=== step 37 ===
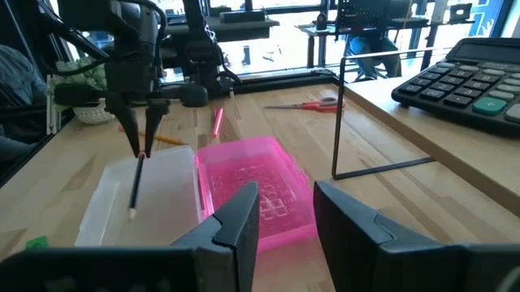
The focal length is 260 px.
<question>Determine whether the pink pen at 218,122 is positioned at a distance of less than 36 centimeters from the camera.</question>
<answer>Nope.</answer>
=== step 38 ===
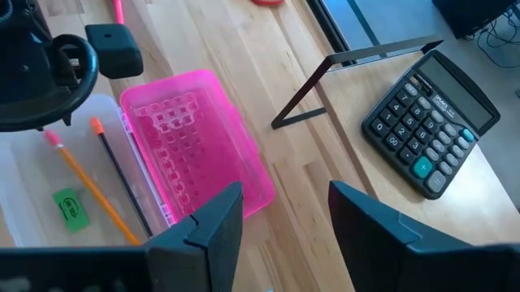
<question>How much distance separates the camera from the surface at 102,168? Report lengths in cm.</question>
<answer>32.7 centimeters.</answer>
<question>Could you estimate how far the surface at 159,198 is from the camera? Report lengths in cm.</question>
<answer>30.8 centimeters.</answer>
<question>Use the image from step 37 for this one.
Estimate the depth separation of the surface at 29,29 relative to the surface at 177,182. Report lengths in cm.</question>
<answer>15.4 centimeters.</answer>
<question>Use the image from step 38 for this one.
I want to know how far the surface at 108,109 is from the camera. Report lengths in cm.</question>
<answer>33.5 centimeters.</answer>
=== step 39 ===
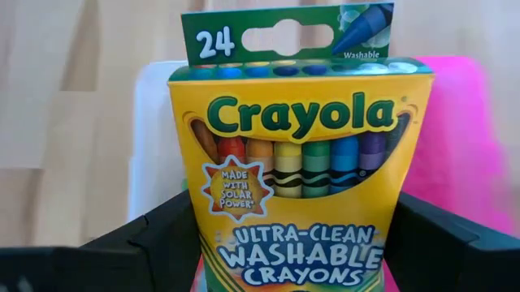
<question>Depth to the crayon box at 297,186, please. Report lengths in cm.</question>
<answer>7.5 centimeters.</answer>
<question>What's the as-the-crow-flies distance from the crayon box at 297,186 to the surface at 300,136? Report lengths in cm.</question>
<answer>1.5 centimeters.</answer>
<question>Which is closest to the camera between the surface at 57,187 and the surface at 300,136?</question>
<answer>The surface at 300,136.</answer>
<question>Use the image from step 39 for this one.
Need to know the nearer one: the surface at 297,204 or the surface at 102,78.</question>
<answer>The surface at 297,204.</answer>
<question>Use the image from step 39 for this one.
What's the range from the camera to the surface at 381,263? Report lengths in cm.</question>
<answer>8.5 centimeters.</answer>
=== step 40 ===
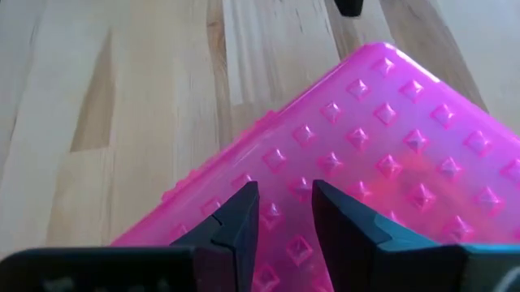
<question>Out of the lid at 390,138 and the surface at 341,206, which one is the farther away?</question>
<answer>The lid at 390,138.</answer>
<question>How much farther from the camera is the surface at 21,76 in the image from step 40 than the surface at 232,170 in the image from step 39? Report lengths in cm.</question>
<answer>14.2 centimeters.</answer>
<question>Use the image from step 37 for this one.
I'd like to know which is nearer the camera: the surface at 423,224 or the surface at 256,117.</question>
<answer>The surface at 423,224.</answer>
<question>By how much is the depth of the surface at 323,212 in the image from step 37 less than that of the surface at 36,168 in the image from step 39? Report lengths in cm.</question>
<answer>13.5 centimeters.</answer>
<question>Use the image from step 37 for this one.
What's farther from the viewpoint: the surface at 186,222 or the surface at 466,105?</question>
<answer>The surface at 186,222.</answer>
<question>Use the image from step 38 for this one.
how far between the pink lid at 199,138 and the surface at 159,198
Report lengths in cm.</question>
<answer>10.7 centimeters.</answer>
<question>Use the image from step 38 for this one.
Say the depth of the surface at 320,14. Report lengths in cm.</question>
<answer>55.2 centimeters.</answer>
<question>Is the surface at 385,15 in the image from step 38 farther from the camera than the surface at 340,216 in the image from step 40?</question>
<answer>Yep.</answer>
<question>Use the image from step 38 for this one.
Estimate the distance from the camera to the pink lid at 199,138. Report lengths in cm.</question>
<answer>38.0 centimeters.</answer>
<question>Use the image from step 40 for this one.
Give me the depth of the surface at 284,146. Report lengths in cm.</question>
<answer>11.8 centimeters.</answer>
